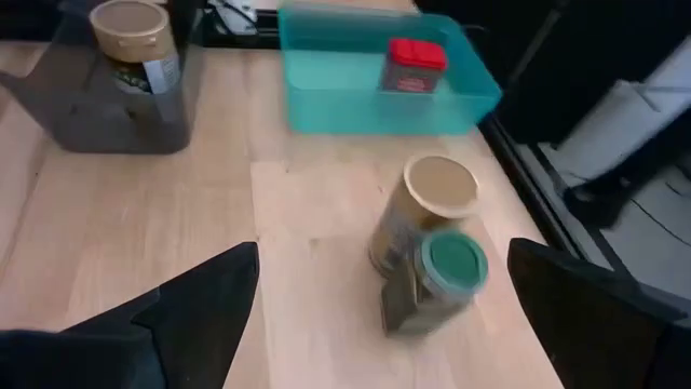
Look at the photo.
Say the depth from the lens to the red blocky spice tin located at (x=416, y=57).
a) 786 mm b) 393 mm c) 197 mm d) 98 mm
b)

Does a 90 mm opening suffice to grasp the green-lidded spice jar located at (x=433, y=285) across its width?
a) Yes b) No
a)

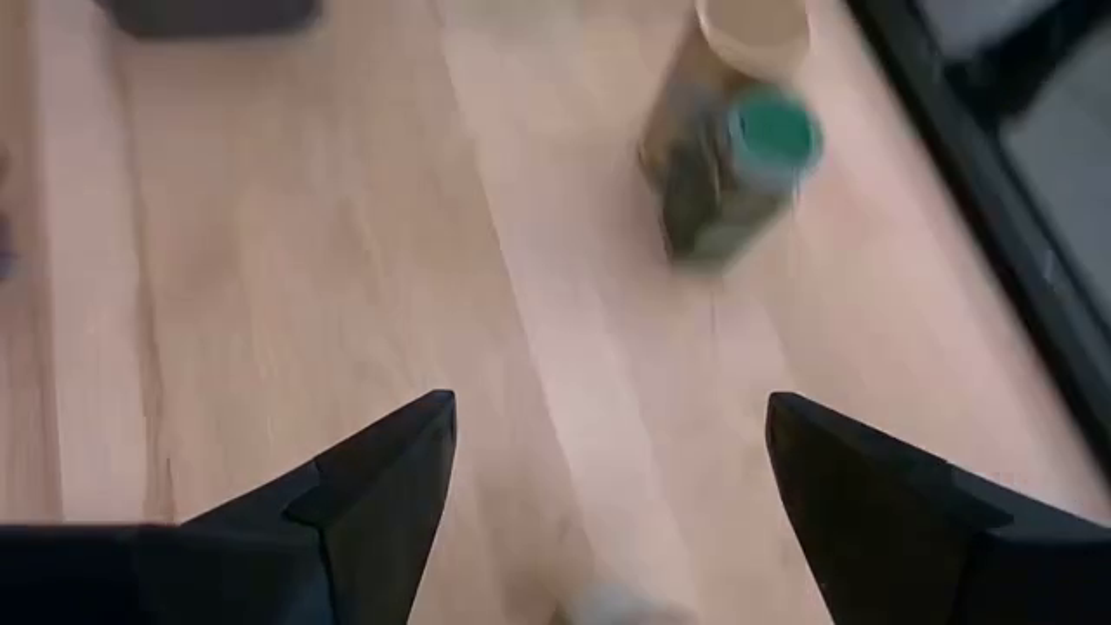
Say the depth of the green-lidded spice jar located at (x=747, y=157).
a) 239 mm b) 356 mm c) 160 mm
a)

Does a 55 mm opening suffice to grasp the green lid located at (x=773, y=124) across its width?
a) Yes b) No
a)

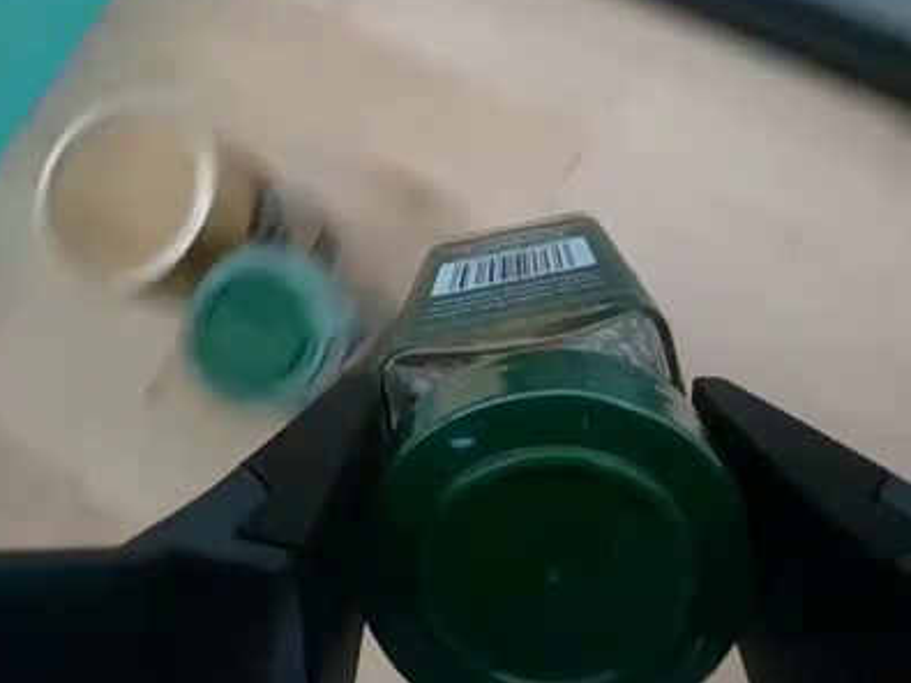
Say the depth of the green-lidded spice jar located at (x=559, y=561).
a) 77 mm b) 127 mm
a)

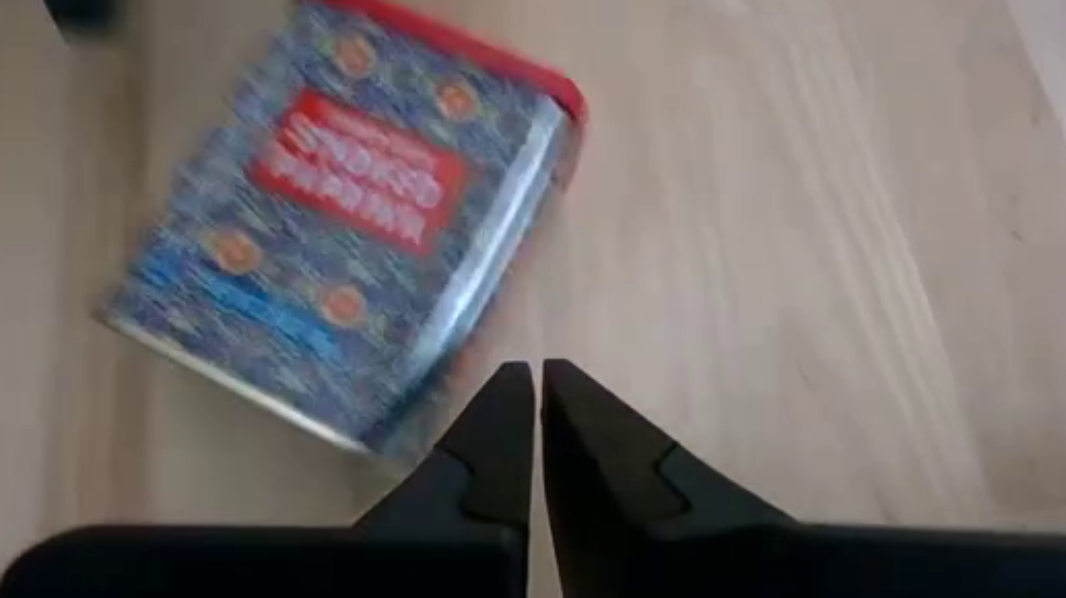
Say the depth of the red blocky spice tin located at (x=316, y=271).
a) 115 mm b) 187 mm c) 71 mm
a)

